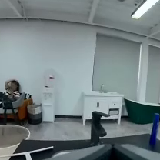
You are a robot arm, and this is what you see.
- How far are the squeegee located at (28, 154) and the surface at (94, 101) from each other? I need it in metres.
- Estimated: 2.37m.
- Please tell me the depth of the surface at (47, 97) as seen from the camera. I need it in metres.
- About 2.82m from the camera.
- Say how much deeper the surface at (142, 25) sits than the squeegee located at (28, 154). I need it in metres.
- The surface at (142, 25) is farther by 2.51m.
